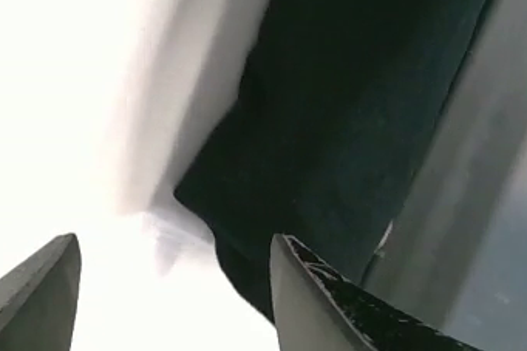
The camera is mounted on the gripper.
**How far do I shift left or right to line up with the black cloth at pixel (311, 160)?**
Just about 5.8 centimetres to the right.

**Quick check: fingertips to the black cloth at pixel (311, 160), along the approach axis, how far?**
Looks like 9.0 centimetres.

